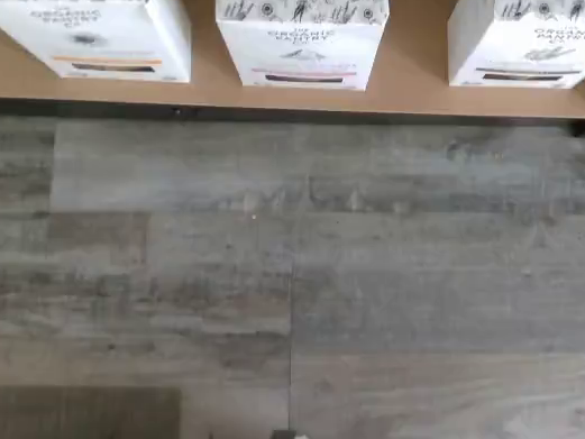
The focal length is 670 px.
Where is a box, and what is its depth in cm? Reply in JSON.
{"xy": [302, 0], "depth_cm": 47.7}
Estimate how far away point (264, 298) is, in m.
0.69
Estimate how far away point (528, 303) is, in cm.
70.7
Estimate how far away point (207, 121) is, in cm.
71.5
